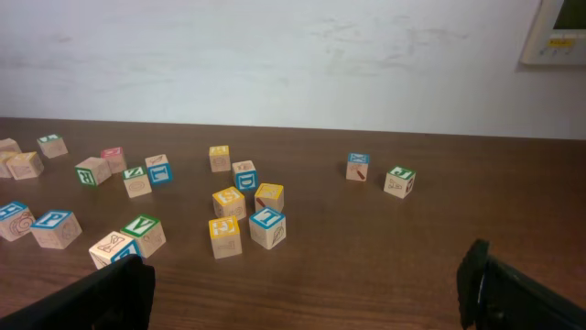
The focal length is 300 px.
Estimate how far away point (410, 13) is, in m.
0.507
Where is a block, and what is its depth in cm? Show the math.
Pixel: (56, 229)
Edges: (45, 213), (67, 245)
Span in the image = √((67 − 45)² + (245 − 213)²) = 39 px
Real span ≈ 4.5 cm
Distance from the camera = focal length × real span ÷ span in the image = 300 × 4.5 ÷ 39 = 34.6 cm
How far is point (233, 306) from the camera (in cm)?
27.3
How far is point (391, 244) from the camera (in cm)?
33.9
